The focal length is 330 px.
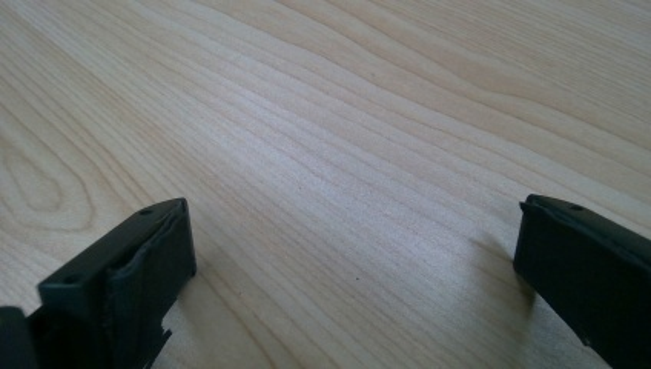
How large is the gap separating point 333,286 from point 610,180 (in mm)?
110

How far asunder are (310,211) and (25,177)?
0.11 meters

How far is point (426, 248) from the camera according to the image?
11.3 centimetres

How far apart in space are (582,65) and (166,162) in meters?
0.18

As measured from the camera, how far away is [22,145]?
0.420 feet

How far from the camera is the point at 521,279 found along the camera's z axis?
108 mm

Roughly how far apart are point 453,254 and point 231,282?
0.07 metres

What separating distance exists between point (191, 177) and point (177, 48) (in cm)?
6.5

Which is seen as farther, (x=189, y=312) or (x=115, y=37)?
(x=115, y=37)

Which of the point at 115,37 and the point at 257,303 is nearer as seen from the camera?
the point at 257,303

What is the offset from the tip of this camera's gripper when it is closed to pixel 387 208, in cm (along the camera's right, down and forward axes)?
(1.3, 0.2, 0.6)

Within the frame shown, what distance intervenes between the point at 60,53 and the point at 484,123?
0.19 metres

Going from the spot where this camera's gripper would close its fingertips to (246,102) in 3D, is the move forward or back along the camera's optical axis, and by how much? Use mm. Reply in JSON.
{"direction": "forward", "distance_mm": 25}

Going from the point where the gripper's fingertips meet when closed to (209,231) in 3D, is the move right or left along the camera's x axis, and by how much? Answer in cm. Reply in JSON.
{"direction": "left", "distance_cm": 4.8}

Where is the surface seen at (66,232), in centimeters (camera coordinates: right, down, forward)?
(-8.9, 1.7, 11.4)

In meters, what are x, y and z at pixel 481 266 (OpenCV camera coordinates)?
(0.052, 0.027, 0.110)

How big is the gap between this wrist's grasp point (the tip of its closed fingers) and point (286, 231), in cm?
2.4

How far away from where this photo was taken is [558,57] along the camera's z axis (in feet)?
0.49

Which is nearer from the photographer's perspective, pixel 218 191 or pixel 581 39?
pixel 218 191

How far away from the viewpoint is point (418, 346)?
10.0cm

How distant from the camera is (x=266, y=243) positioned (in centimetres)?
11.3

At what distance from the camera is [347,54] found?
149 mm

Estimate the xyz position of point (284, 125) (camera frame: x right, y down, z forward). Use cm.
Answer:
(-1.6, -2.3, 13.3)

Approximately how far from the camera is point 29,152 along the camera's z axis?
127mm

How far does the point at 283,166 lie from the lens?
125mm
